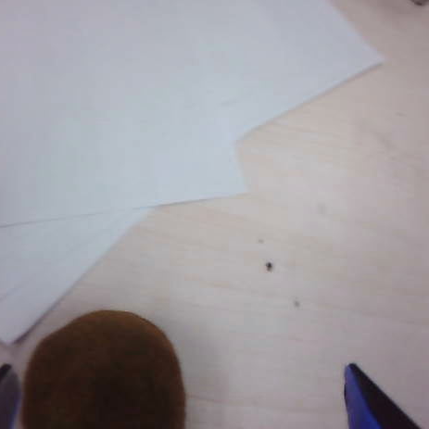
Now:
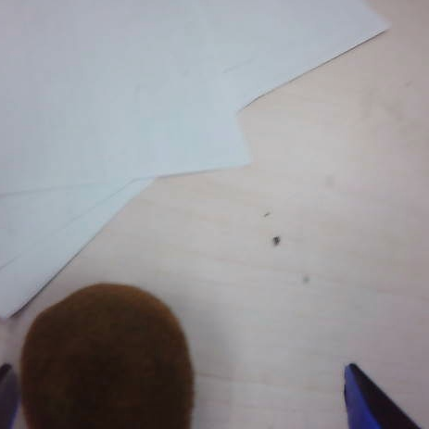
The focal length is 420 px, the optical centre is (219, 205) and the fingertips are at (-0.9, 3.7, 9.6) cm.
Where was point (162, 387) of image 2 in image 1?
[155, 409]
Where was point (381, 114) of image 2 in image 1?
[373, 143]
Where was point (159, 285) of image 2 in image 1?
[156, 312]
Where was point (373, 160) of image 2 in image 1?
[366, 188]
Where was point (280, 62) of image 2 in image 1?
[276, 95]
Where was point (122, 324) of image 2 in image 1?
[119, 349]
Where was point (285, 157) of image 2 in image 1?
[279, 185]
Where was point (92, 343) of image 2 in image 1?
[90, 367]
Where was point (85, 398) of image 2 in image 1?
[83, 420]
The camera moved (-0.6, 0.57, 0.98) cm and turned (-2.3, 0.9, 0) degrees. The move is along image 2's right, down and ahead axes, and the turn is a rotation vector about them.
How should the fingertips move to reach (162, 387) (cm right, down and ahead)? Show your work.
Match in image 1: (155, 409)
Lens distortion: small
Corrected for the turn = (155, 409) rotated by (2.3, -0.9, 0) degrees = (149, 389)
Parallax in x = 149 − 162 = -13 px
Pixels from centre = 149 − 219 = -70 px
Depth = (focal length × move right − pixels from centre × move ahead) / parallax = (420 × (-0.6) − (-70) × 0.98) / (-13) = (-252 − (-68.6)) / (-13) = -183.4 / (-13) = 14.1 cm
Right of the camera = (x − centre x) × depth / focal length = (162 − 219) × 14.1 / 420 = -1.9 cm
Down from the camera = (y − centre y) × depth / focal length = (387 − 205) × 14.1 / 420 = 6.1 cm
From the fingertips = (right, down, depth) − fingertips = (-1.9, 6.1, 14.1) − (-0.9, 3.7, 9.6) = (-1.0, 2.4, 4.5) cm
Between the fingers? no
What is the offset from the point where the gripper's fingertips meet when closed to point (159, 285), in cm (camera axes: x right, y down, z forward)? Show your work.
Match in image 1: (156, 312)
Lens distortion: small
Corrected for the turn = (156, 312) rotated by (2.3, -0.9, 0) degrees = (150, 294)
Parallax in x = 150 − 159 = -9 px, too small to triangulate
Depth ≈ 18.9 cm
Right of the camera = (x − centre x) × depth / focal length = (159 − 219) × 18.9 / 420 = -2.7 cm
Down from the camera = (y − centre y) × depth / focal length = (285 − 205) × 18.9 / 420 = 3.6 cm
From the fingertips = (right, down, depth) − fingertips = (-2.7, 3.6, 18.9) − (-0.9, 3.7, 9.6) = (-1.8, -0.1, 9.3) cm
Between the fingers? no
